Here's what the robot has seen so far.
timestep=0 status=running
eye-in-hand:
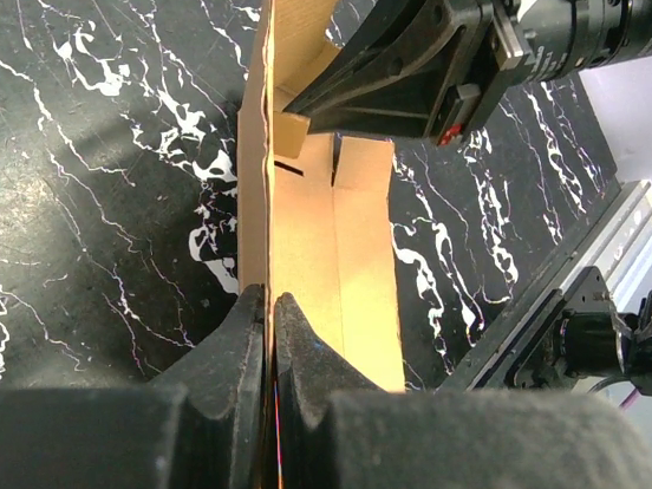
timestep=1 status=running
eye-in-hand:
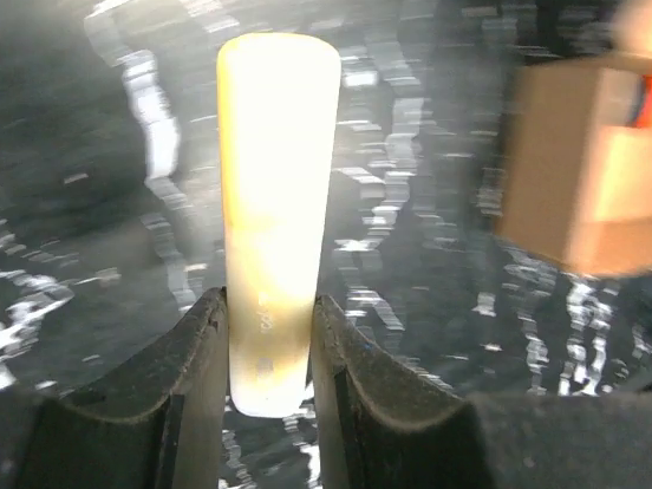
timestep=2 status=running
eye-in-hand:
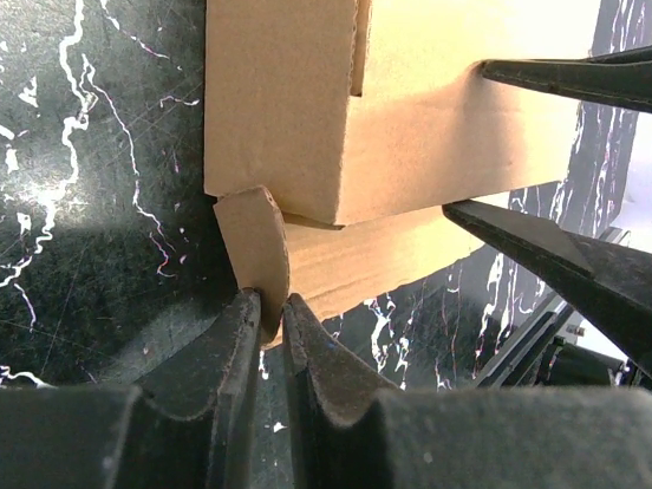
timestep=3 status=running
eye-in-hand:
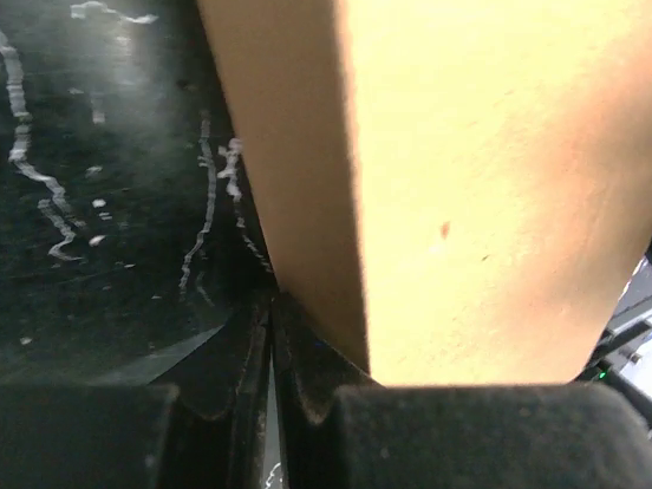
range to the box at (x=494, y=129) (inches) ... 3.0
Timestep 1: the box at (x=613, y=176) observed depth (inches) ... 13.0
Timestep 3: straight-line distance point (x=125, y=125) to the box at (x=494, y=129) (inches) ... 2.6
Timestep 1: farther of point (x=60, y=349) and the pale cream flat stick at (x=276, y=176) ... point (x=60, y=349)
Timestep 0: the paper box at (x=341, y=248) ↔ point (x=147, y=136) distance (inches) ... 5.9
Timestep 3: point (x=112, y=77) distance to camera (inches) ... 3.5
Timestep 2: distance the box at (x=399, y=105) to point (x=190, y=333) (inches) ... 3.7
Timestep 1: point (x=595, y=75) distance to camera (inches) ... 9.4
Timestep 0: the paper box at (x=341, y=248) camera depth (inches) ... 14.1
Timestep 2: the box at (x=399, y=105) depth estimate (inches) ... 5.2
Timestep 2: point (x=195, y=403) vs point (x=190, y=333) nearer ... point (x=195, y=403)
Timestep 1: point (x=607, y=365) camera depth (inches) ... 15.9
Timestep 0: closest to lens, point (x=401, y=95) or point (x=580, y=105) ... point (x=401, y=95)
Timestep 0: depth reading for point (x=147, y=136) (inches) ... 11.8
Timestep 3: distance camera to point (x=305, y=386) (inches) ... 3.1
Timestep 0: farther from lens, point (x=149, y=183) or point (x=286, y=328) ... point (x=149, y=183)
